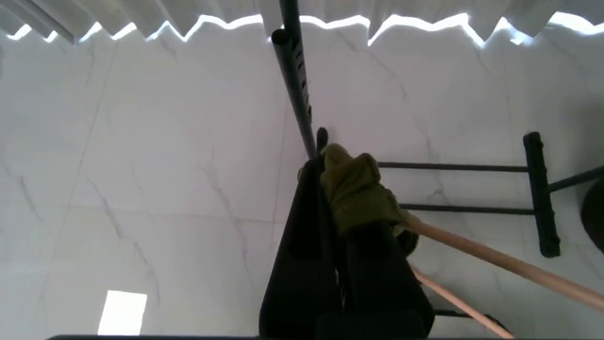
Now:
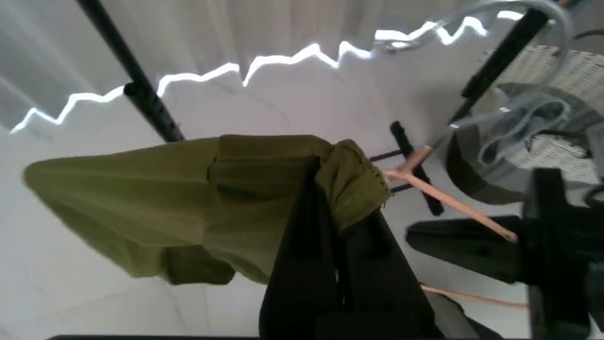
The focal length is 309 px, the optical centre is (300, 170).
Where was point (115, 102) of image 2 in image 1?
[237, 32]
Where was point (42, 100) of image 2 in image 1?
[175, 14]
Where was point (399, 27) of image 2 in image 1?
[588, 14]
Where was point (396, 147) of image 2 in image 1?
[524, 163]
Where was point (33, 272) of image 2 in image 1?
[137, 171]
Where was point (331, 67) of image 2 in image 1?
[476, 46]
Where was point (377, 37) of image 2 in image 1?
[552, 20]
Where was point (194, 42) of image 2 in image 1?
out of view
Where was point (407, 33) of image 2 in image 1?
[594, 23]
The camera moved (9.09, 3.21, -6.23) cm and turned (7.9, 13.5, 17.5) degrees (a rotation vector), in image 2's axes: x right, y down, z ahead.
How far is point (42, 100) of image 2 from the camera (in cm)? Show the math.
In image 1: (175, 14)
Lens distortion: small
Corrected for the turn = (175, 14) rotated by (-7.9, -13.5, -17.5) degrees = (49, 104)
Parallax in x = 49 - 42 = 7 px, too small to triangulate
Depth ≈ 120.8 cm
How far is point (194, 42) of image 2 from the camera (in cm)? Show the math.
In image 1: out of view, so can't triangulate
Depth ≈ 120.9 cm
